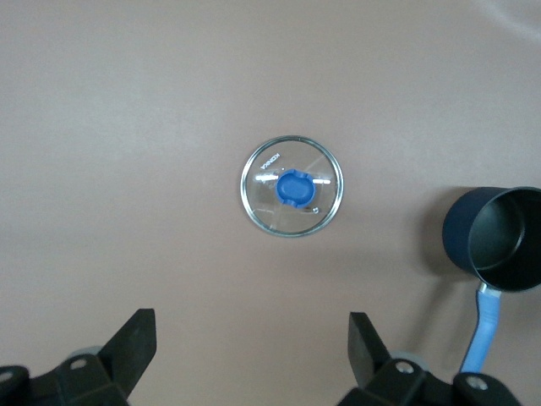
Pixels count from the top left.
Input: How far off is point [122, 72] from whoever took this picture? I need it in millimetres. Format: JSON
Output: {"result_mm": 519}
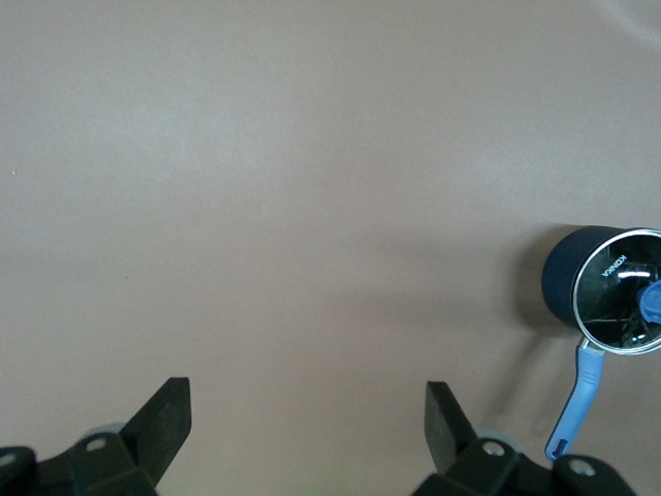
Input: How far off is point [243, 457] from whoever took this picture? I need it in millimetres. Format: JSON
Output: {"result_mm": 638}
